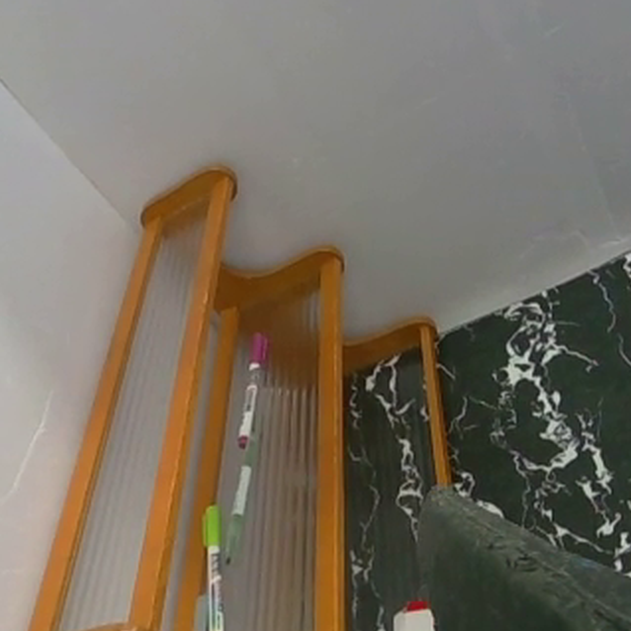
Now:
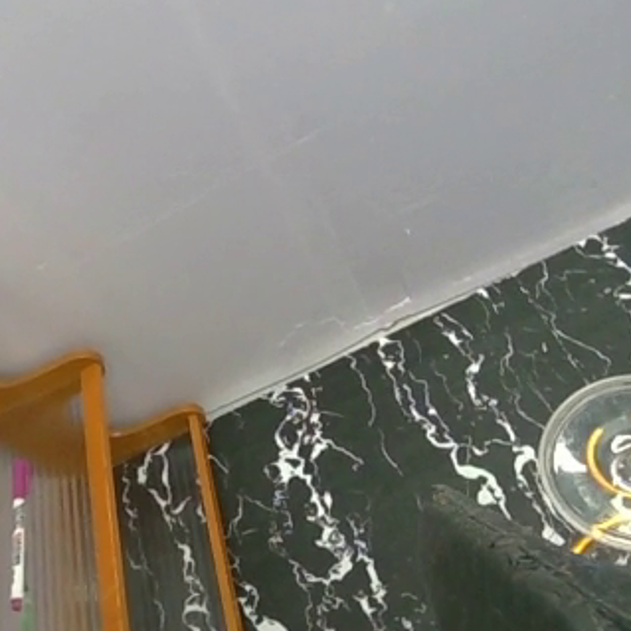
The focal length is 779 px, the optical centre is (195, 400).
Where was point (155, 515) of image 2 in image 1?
[379, 415]
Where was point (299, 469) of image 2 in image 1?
[528, 372]
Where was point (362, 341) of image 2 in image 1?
[608, 258]
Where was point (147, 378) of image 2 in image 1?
[383, 287]
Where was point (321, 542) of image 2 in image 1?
[545, 435]
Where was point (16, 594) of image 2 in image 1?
[244, 433]
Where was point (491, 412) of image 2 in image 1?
out of view
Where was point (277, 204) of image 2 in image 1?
[522, 101]
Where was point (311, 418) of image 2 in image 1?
[545, 328]
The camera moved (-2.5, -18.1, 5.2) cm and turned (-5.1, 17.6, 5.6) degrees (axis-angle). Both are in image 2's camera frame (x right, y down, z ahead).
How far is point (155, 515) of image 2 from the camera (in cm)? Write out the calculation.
Match in image 1: (379, 415)
Lens distortion: small
Corrected for the turn = (379, 415) rotated by (5.1, -17.6, -5.6) degrees = (134, 340)
Shift in y = 340 - 515 = -175 px
Pixels from centre = 340 - 400 = -60 px
Depth = (focal length · move down - pixels from centre · move ahead) / shift = (779 · (-18.1) - (-60) · 5.2) / (-175) = (-14099.9 - (-312)) / (-175) = -13787.9 / (-175) = 78.8 cm
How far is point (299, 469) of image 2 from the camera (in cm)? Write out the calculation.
Match in image 1: (528, 372)
Lens distortion: small
Corrected for the turn = (528, 372) rotated by (5.1, -17.6, -5.6) degrees = (265, 287)
Shift in y = 287 - 469 = -182 px
Pixels from centre = 287 - 400 = -113 px
Depth = (focal length · move down - pixels from centre · move ahead) / shift = (779 · (-18.1) - (-113) · 5.2) / (-182) = (-14099.9 - (-587.6)) / (-182) = -13512.3 / (-182) = 74.2 cm
